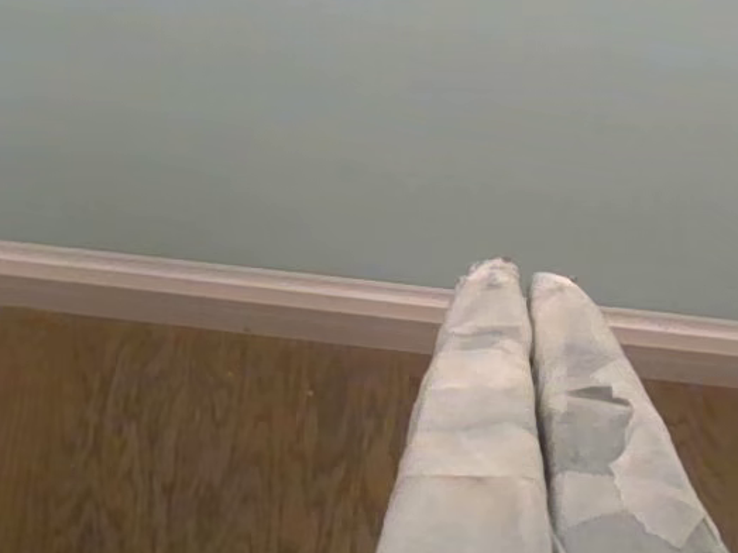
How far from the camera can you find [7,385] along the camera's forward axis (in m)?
0.750

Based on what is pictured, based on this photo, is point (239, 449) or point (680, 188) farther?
point (239, 449)

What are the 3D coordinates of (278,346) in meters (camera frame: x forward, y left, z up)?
(0.762, 0.074, -0.059)

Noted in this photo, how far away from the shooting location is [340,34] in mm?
484

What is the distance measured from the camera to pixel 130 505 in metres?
0.697

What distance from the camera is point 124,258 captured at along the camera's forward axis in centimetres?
72.6

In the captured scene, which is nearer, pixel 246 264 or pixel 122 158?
pixel 122 158

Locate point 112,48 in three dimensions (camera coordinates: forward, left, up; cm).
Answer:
(52.3, 14.0, 12.4)

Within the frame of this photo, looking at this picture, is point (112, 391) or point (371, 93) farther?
point (112, 391)

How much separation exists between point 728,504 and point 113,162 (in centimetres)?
51.9

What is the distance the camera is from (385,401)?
2.409ft

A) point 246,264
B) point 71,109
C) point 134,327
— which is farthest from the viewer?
point 134,327

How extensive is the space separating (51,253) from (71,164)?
0.430 feet

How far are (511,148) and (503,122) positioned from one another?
23mm

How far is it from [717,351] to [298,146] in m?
0.365

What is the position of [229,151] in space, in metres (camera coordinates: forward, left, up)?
(0.587, 0.087, 0.077)

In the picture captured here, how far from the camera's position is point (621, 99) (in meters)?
0.493

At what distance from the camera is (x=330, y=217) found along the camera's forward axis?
62.8 cm

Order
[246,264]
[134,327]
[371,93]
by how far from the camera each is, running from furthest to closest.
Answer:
1. [134,327]
2. [246,264]
3. [371,93]

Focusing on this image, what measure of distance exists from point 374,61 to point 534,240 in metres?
0.184

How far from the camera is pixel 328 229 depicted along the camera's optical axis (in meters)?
0.639

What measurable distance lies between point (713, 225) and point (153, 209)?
381mm

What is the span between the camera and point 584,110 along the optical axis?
50.3cm
